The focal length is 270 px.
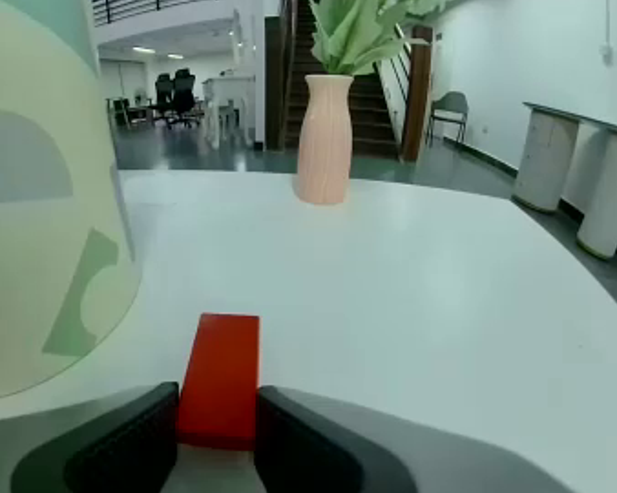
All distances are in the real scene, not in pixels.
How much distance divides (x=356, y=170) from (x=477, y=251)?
2121 millimetres

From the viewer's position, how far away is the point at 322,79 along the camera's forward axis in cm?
24.3

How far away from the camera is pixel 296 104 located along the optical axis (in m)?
2.922

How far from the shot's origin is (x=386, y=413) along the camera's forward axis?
0.364 ft

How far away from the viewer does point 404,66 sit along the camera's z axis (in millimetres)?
2650

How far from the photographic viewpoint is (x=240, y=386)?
101 millimetres

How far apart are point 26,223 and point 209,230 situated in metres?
0.165

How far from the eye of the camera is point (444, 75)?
3.202 metres

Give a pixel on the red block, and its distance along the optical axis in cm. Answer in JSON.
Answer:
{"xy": [223, 362], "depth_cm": 10.6}

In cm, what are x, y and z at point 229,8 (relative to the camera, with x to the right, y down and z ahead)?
(-108.2, -417.6, 384.2)

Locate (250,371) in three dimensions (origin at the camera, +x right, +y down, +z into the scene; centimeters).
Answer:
(-2.2, 5.2, 10.7)

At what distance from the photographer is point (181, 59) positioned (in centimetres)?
408.7

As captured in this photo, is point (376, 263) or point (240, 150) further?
point (240, 150)

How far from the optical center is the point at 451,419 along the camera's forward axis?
112 millimetres

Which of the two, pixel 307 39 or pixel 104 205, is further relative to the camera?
pixel 307 39

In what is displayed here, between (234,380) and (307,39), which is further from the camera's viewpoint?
(307,39)

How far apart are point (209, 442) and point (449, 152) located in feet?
12.039

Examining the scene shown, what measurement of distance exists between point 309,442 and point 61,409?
10.9 centimetres
